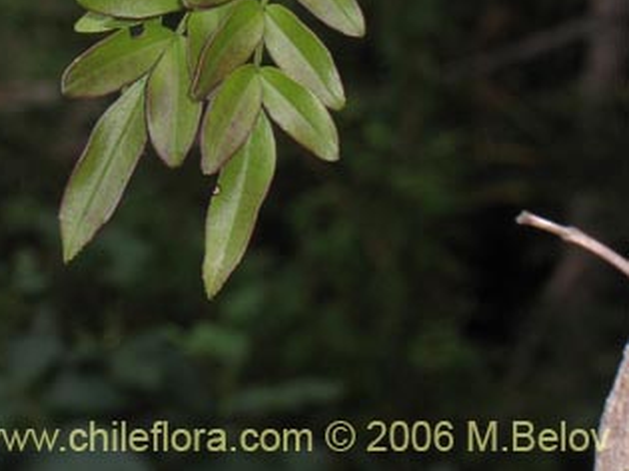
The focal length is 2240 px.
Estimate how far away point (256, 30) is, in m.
0.379
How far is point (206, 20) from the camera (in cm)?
38.2
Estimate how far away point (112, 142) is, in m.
0.383
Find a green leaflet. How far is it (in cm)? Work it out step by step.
Position in the image: (238, 206)
Opposite edges: (208, 296), (266, 118)
Apparent size = sqrt((266 - 208)^2 + (296 - 118)^2) = 187 px
True size ≈ 3.1 cm
Depth = focal length * true size / apparent size = 2240 * 3.1 / 187 = 37.1 cm
